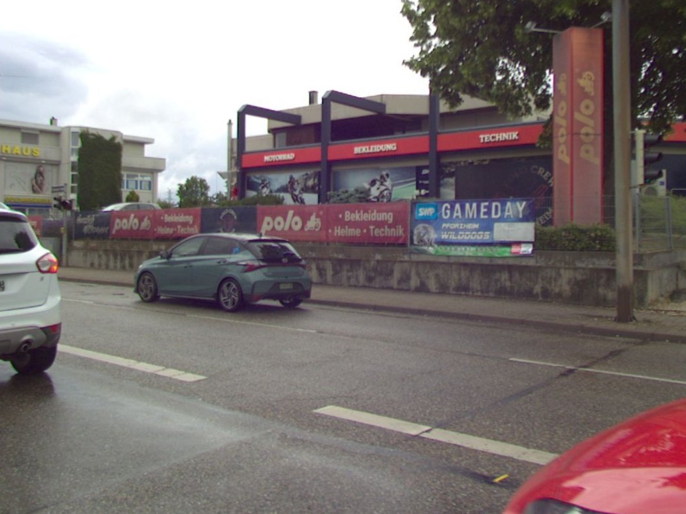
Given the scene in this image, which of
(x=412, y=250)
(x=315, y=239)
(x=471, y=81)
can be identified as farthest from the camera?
(x=471, y=81)

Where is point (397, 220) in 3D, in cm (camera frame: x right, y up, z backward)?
(127, 83, -1554)

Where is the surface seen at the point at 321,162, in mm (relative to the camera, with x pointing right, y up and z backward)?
(-1252, 5295, -37970)

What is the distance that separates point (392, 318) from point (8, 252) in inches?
283

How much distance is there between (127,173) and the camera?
256 ft

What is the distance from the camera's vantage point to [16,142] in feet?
224

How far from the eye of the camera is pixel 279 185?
40808 millimetres

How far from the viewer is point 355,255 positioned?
1622 centimetres

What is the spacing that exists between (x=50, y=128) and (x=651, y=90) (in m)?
66.4

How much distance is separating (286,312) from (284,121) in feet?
114

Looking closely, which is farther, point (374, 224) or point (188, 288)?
point (374, 224)

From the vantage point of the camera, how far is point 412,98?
42407 millimetres

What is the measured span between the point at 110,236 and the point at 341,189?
17144mm

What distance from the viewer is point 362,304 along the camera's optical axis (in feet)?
43.3

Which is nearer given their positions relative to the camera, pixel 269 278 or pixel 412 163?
pixel 269 278

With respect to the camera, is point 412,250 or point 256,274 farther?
point 412,250

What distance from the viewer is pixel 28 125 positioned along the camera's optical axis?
2670 inches

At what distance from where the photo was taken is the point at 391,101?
42.3 metres

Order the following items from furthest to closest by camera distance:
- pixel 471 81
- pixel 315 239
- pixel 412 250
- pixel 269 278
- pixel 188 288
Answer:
pixel 471 81 → pixel 315 239 → pixel 412 250 → pixel 188 288 → pixel 269 278

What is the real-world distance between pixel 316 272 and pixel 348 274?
424cm

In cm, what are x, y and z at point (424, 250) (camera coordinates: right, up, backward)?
(181, 15, -1501)

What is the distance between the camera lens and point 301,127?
46.5 m

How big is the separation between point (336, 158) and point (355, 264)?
72.2 ft
